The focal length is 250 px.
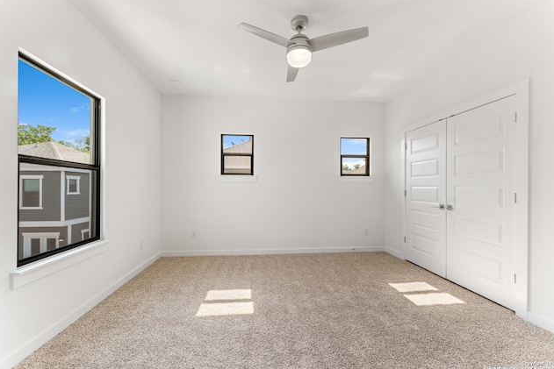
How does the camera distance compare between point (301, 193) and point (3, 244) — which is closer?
point (3, 244)

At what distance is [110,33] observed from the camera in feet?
8.66

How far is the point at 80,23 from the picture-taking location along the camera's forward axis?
7.59 feet

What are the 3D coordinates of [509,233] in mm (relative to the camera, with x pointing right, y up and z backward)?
(2277, -480, -2462)

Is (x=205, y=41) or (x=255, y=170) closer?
(x=205, y=41)

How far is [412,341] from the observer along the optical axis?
1958 millimetres

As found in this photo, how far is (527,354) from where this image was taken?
5.95ft

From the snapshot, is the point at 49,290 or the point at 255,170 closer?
the point at 49,290

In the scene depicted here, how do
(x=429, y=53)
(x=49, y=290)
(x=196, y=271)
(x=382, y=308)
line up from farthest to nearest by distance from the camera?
(x=196, y=271), (x=429, y=53), (x=382, y=308), (x=49, y=290)

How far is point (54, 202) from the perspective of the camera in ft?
6.98

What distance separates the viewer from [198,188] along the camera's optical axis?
444 centimetres

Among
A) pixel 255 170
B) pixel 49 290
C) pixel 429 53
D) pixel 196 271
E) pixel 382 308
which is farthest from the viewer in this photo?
pixel 255 170

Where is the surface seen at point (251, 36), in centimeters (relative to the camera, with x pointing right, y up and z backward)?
(-27, 156, -264)

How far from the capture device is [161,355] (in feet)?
5.92

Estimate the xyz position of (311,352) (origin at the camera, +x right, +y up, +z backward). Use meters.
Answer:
(0.25, -1.22, -1.83)

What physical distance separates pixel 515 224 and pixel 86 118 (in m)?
4.34

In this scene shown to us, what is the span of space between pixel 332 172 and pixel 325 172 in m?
0.13

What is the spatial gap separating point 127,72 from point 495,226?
460 centimetres

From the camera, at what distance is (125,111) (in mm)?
3172

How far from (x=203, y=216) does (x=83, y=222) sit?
2.04 m

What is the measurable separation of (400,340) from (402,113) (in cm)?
351

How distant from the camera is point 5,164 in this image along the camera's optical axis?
1.62m

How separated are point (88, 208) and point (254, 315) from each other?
6.57 ft
